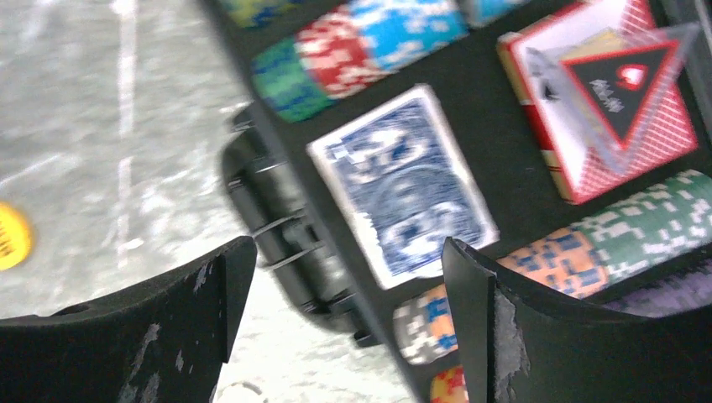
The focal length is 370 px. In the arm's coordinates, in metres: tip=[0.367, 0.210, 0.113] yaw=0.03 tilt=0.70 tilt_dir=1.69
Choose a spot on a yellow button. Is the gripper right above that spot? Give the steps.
Yellow button: at (16, 234)
Spot straight below the gripper: (358, 219)
Error right in the picture ≈ -0.254 m
Error up in the picture ≈ -0.026 m
Picture right, in the arm's axes = (cos(yaw), sin(yaw)) = (cos(0.03), sin(0.03)) = (1.000, 0.030)
Picture up, in the arm's axes = (-sin(yaw), cos(yaw)) = (-0.030, 1.000)
Move = error right · picture right + error up · picture up = -0.254 · (1.000, 0.030) + (-0.026) · (-0.030, 1.000) = (-0.253, -0.034) m
New position = tip + move = (0.367, 0.210) + (-0.253, -0.034) = (0.114, 0.176) m
Distance to move = √((-0.253)² + (-0.034)²) = 0.255 m
Lined up (within 0.02 m)? 0.255 ≥ 0.02, so no
